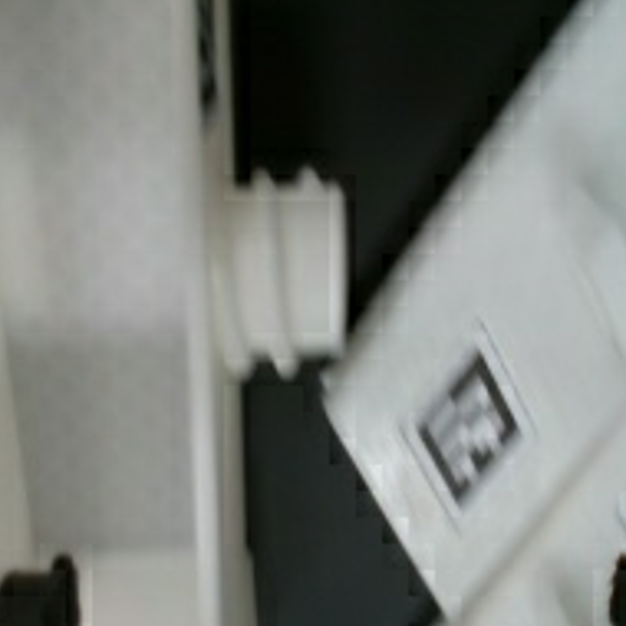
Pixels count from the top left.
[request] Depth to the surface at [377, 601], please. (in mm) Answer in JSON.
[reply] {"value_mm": 172}
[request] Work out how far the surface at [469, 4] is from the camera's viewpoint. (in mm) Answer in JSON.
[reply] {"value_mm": 136}
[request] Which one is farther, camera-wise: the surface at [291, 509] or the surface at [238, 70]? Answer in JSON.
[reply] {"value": "surface at [291, 509]"}
